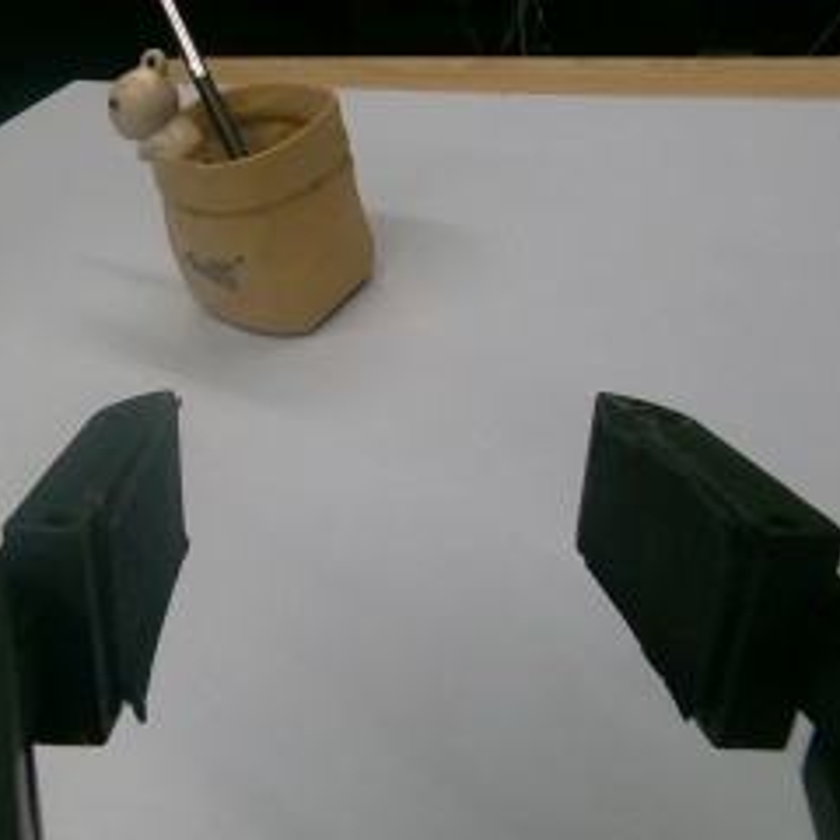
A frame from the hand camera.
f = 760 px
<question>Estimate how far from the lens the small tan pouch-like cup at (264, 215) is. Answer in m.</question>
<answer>0.269</answer>
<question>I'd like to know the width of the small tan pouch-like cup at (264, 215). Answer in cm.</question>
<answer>7.5</answer>
